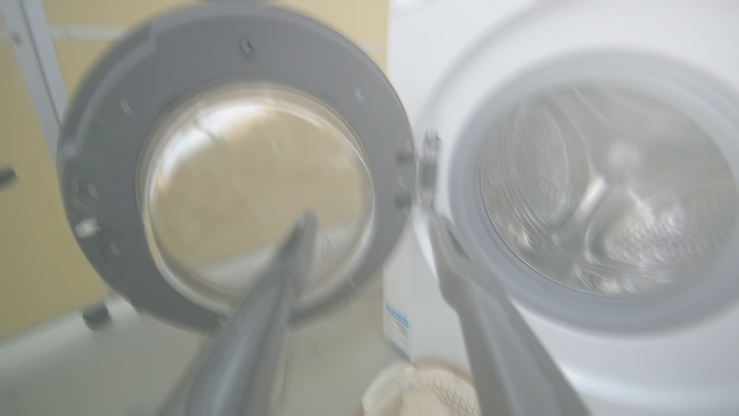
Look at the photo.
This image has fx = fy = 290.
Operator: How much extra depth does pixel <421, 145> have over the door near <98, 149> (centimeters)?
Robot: 18.3 centimeters.
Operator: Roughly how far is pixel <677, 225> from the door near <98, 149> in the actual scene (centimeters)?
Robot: 93.8 centimeters.
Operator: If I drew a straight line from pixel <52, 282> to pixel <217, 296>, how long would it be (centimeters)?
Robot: 69.8 centimeters.
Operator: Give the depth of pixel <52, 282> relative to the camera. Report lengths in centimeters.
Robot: 67.3 centimeters.
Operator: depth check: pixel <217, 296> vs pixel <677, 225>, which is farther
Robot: Pixel <677, 225>.
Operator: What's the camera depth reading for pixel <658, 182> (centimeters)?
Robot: 53.9 centimeters.
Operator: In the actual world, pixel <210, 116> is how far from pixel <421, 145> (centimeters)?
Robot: 31.7 centimeters.
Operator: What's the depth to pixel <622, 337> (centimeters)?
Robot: 33.0 centimeters.
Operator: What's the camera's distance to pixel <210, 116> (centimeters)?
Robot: 32.3 centimeters.
